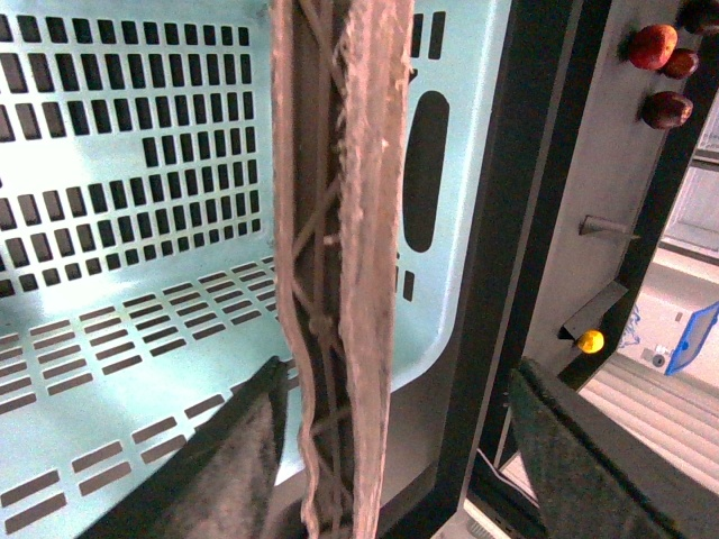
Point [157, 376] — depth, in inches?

It's about 11.5 inches away.

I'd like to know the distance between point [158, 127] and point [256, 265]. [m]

It's about 0.146 meters.

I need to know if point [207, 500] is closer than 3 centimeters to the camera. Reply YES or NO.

NO.

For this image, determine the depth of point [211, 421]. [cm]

Point [211, 421] sits about 7.6 centimeters away.

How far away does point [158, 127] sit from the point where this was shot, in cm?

About 32.9 centimeters.

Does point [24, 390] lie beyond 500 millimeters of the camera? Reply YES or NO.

NO.

